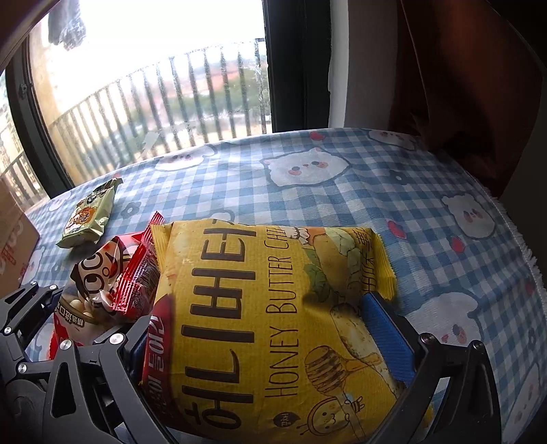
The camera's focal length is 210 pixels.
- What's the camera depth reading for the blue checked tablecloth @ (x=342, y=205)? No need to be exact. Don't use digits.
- one hundred ninety-three millimetres
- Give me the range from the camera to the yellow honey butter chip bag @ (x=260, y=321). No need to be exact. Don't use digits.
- sixty-nine millimetres
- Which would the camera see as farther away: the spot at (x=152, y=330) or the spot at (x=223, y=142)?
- the spot at (x=223, y=142)
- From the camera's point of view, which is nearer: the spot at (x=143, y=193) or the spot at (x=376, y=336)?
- the spot at (x=376, y=336)
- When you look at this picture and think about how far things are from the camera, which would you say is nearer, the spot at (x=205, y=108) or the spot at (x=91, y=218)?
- the spot at (x=91, y=218)
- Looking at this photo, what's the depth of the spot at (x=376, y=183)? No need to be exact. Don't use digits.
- two hundred fourteen millimetres
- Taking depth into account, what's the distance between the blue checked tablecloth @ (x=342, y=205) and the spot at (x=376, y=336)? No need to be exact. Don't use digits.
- one hundred thirty-seven millimetres
